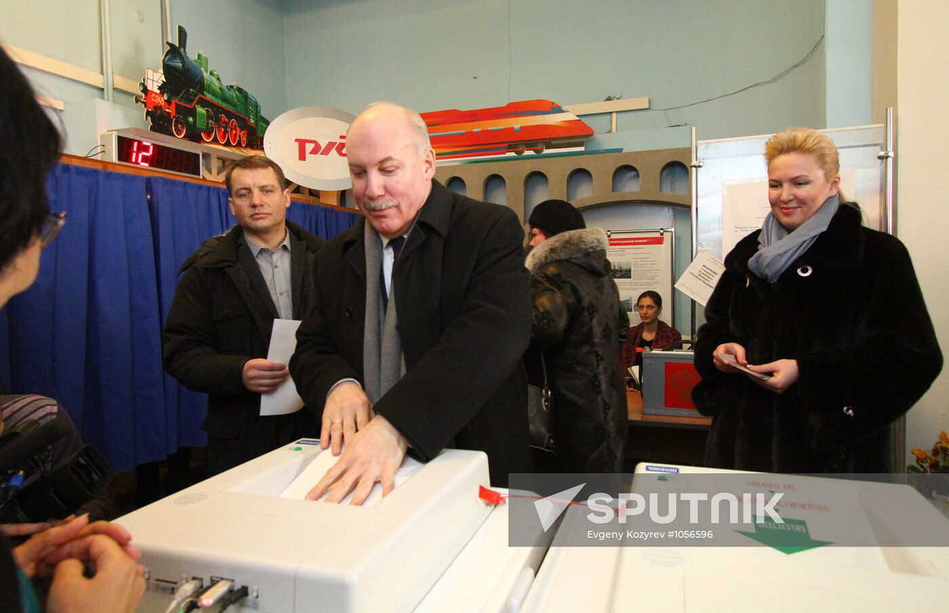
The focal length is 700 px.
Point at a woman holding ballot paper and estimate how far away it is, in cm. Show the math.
Position in the image: (813, 330)
Endpoints: (804, 470), (821, 134)
Apparent size = √((821 − 804)² + (470 − 134)²) = 336 px
Actual size ≈ 84.4 cm
Depth = focal length × actual size ÷ apparent size = 700 × 84.4 ÷ 336 = 175.8 cm
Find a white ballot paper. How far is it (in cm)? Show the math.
Position in the image: (327, 464)
Endpoints: (287, 485), (417, 472)
Apparent size = √((417 − 287)² + (485 − 472)²) = 131 px
Actual size ≈ 21.1 cm
Depth = focal length × actual size ÷ apparent size = 700 × 21.1 ÷ 131 = 112.7 cm
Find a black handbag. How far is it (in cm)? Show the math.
Position in the image: (540, 413)
Endpoints: (541, 355), (542, 450)
Apparent size = √((542 − 541)² + (450 − 355)²) = 95 px
Actual size ≈ 29.8 cm
Depth = focal length × actual size ÷ apparent size = 700 × 29.8 ÷ 95 = 219.6 cm
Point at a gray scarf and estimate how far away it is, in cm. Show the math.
Position in the image: (379, 327)
Endpoints: (370, 224), (384, 394)
Apparent size = √((384 − 370)² + (394 − 224)²) = 171 px
Actual size ≈ 35.6 cm
Depth = focal length × actual size ÷ apparent size = 700 × 35.6 ÷ 171 = 145.7 cm
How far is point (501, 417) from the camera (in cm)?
148.5
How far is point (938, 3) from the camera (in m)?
2.650
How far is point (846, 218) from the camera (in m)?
1.769
